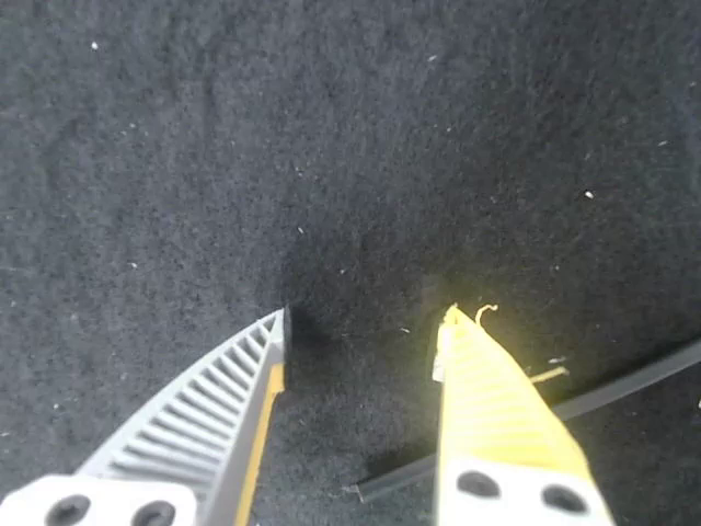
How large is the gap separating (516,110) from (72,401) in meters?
0.128

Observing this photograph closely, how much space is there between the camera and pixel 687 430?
0.401 feet

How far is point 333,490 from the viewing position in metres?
0.130

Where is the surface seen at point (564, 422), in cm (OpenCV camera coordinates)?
(5.6, 4.1, 12.3)

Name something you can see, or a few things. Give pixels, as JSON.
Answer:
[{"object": "black cable", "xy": [624, 381]}]

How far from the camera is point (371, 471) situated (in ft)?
0.422

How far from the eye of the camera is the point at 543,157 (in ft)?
0.366

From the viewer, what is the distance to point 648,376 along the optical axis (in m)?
0.120

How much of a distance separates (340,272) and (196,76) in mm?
54

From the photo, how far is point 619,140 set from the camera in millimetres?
110

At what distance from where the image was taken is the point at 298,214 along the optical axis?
0.116 meters

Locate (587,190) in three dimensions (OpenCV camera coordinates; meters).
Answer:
(0.056, -0.015, 0.112)

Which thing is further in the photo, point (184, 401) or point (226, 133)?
point (226, 133)

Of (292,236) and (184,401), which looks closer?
(184,401)

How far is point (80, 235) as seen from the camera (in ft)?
0.389

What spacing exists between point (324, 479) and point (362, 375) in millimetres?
31

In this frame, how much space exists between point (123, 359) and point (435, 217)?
0.084 m
